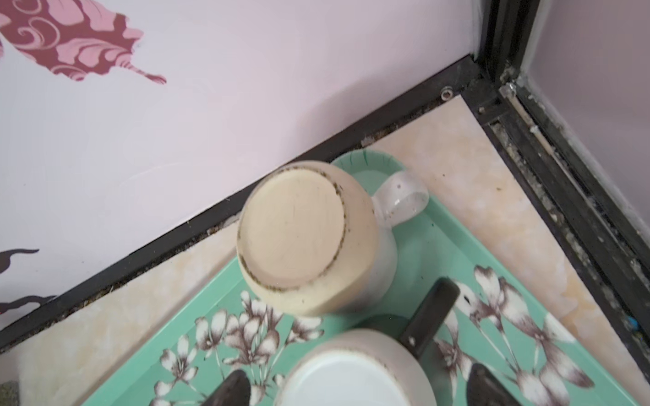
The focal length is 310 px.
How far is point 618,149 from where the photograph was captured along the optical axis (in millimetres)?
214

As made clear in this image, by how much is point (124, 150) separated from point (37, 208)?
10.0cm

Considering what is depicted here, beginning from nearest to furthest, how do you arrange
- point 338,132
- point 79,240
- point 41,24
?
point 41,24 → point 338,132 → point 79,240

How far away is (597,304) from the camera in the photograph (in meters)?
0.182

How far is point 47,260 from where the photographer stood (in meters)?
0.356

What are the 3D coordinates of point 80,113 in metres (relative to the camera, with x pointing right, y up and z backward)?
(-0.176, 0.061, -0.246)

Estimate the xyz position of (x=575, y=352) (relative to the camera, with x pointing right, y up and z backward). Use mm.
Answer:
(150, -84, -169)

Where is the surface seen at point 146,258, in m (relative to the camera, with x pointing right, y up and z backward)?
(-0.193, -0.057, -0.360)

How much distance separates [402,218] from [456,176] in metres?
0.059

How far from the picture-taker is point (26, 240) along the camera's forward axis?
1.080 feet

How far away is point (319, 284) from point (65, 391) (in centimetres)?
33.3

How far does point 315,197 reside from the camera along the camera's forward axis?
0.560 ft

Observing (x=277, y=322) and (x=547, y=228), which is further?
(x=277, y=322)

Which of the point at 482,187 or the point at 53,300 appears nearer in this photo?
the point at 482,187

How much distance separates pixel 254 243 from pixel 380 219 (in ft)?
0.246

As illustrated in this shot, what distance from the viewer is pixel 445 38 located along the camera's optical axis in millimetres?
272

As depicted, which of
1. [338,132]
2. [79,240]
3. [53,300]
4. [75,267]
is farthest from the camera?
[53,300]

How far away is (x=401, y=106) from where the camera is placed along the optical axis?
0.980ft

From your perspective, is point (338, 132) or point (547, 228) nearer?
point (547, 228)

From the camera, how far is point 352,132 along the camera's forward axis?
31.2 cm

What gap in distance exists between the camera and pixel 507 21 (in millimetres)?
228

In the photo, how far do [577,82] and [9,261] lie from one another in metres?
0.548

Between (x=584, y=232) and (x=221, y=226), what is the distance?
32.3cm
